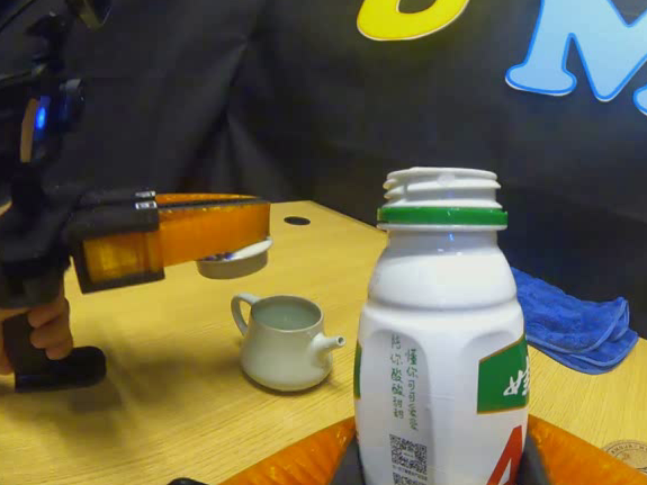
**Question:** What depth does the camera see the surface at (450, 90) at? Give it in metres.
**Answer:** 0.552 metres.

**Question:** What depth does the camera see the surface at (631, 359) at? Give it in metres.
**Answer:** 0.320 metres.

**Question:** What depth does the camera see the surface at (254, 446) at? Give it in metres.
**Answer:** 0.225 metres.

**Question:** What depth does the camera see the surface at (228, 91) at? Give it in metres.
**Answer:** 0.887 metres.

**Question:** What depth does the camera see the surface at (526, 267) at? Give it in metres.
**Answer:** 0.514 metres.

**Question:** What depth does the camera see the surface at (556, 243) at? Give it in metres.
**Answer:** 0.467 metres.

